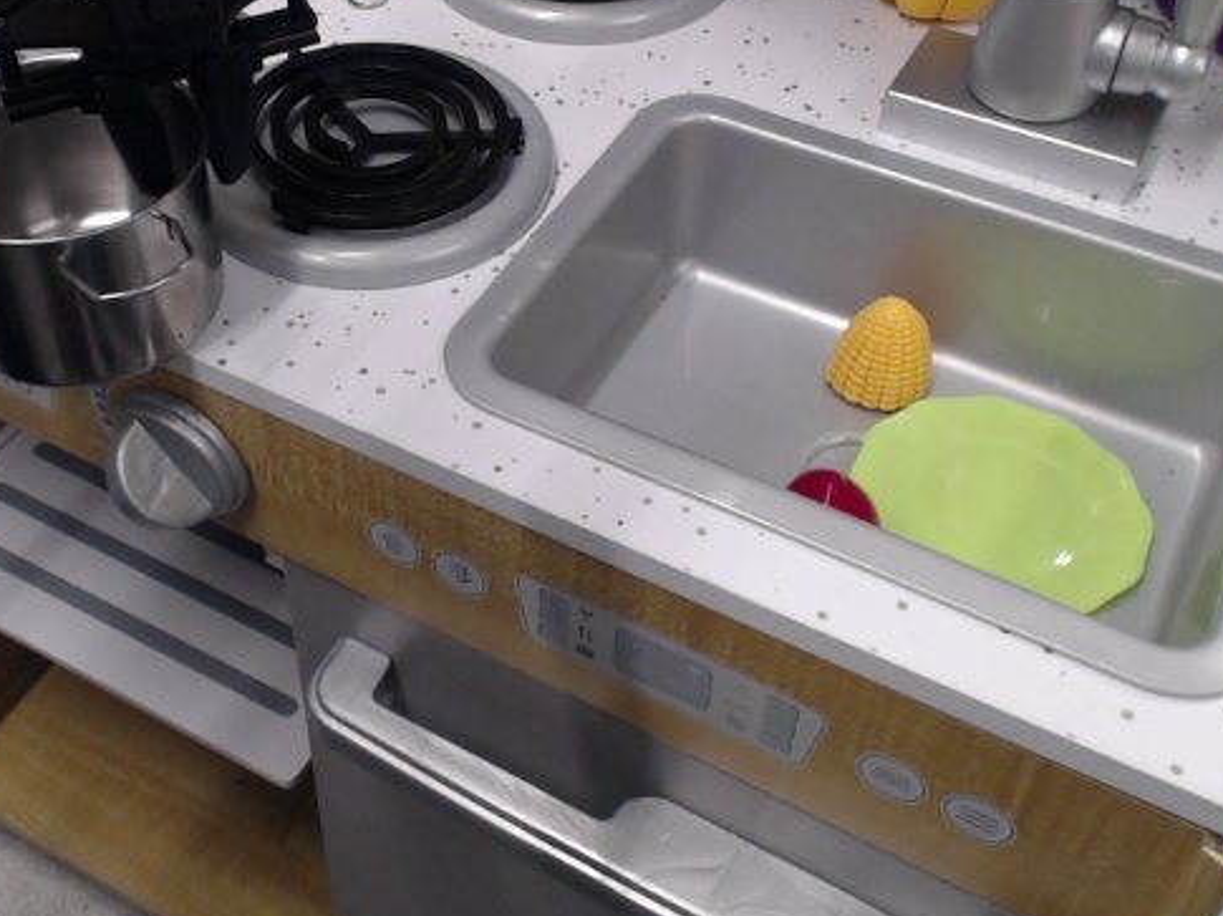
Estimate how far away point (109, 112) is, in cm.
46.9
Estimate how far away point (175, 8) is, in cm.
43.6
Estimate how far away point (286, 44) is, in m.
0.49
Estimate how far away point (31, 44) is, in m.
0.45
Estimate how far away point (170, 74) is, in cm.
48.1
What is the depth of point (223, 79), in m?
0.48
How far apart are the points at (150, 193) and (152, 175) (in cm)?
0.7
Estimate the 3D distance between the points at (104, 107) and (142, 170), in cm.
2.6
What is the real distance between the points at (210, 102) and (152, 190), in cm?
3.4
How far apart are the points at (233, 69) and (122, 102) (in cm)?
3.6
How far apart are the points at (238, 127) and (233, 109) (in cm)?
0.7
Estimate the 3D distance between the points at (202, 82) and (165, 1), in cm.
5.7
